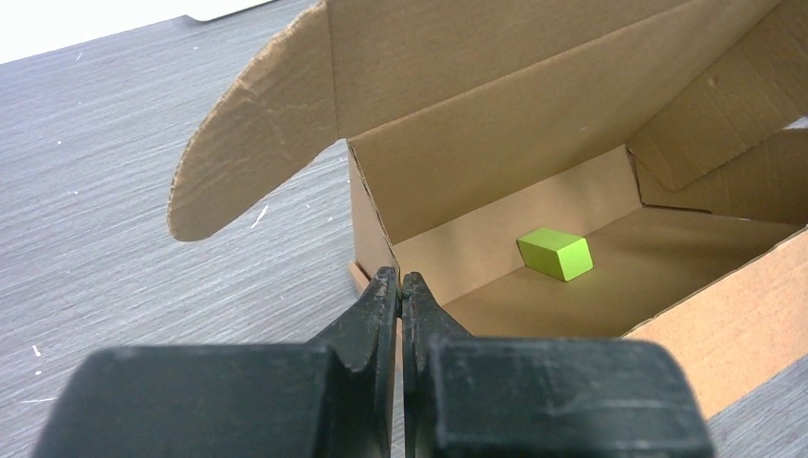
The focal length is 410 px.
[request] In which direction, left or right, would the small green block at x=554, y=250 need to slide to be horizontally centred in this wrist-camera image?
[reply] left
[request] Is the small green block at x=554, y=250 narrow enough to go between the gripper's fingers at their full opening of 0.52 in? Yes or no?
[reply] No
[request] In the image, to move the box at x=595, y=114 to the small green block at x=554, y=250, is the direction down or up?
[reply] down
